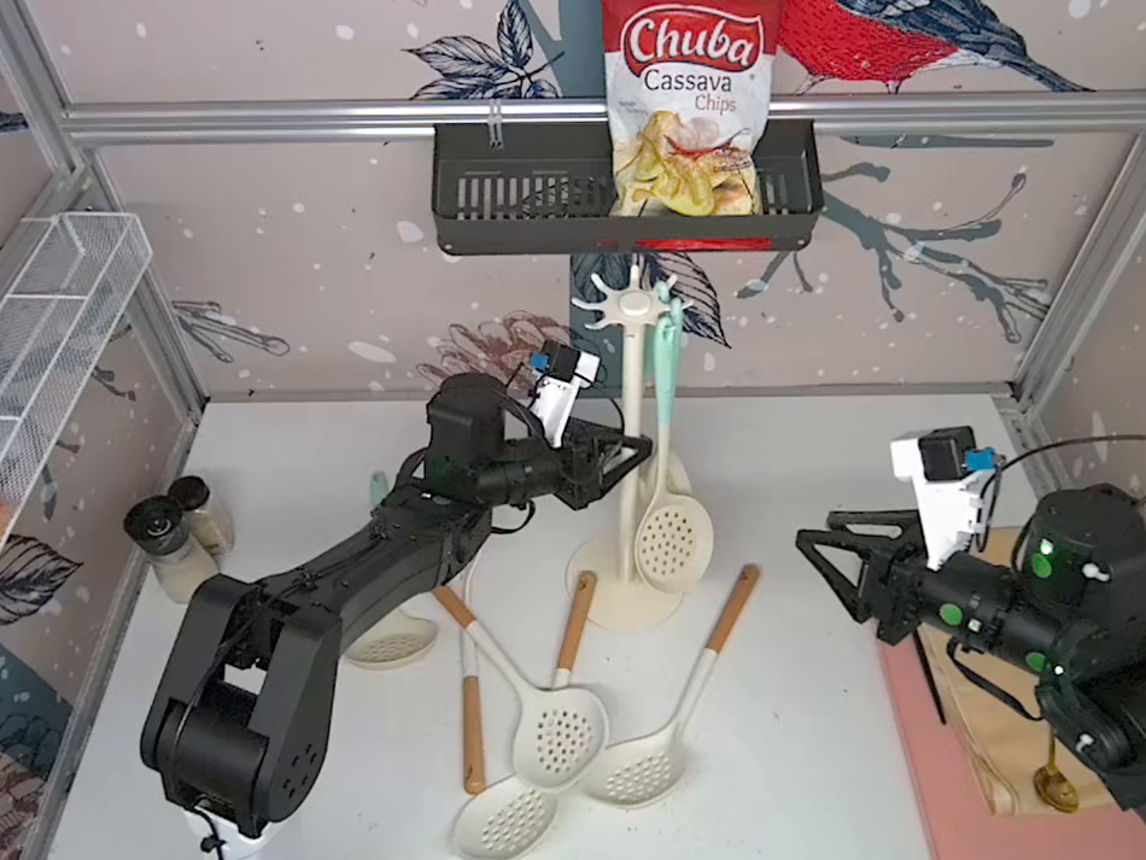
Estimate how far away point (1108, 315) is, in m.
1.12
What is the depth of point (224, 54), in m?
0.92
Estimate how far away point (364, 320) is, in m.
1.19
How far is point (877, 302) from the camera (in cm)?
120.2
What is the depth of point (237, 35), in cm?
90.2
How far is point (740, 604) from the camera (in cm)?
100.1
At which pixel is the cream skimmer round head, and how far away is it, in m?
(514, 818), 0.848 m
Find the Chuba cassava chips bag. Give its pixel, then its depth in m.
(691, 56), 0.830 m
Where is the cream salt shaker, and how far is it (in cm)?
(211, 534), 102.7 cm
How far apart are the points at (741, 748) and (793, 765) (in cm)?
5.4
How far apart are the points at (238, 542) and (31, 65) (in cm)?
55.1
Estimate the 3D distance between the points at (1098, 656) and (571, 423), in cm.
44.3
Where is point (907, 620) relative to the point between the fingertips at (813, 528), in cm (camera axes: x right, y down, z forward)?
4.5, 5.9, -7.4
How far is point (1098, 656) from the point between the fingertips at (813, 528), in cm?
21.6
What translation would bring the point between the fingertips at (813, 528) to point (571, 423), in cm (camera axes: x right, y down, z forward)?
-18.9, -8.7, 11.0
